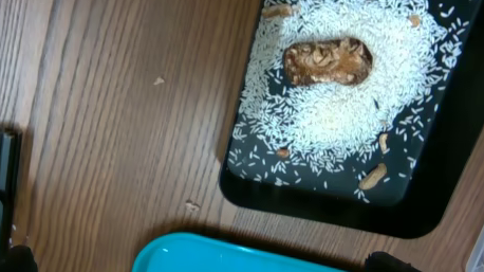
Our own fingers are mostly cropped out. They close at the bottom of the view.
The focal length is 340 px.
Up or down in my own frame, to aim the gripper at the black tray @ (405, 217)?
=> Down.
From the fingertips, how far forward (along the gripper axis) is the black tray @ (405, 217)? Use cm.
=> About 17.5 cm.
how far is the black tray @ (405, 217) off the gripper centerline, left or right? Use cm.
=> Right by 18.3 cm.
